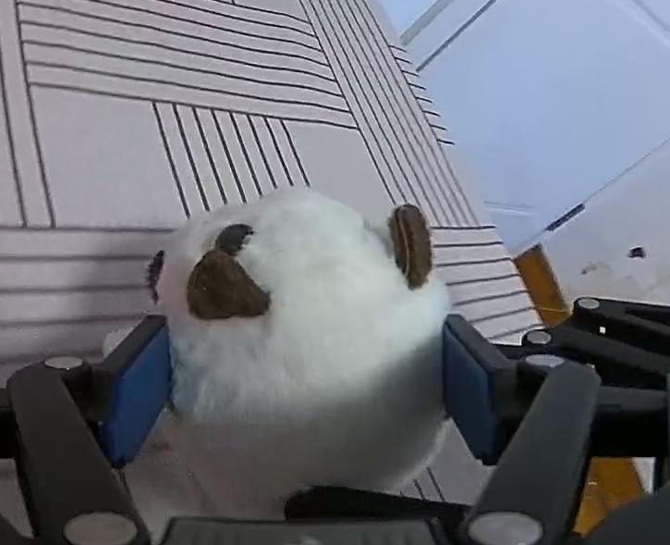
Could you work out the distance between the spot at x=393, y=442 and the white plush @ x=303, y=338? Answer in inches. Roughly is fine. 1 in
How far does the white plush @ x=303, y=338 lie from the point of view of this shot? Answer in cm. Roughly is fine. 13 cm
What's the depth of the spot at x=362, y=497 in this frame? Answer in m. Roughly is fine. 0.14 m
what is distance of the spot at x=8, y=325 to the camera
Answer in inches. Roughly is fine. 7 in
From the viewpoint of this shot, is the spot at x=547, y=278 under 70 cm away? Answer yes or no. no
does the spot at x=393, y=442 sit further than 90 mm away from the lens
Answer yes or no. yes
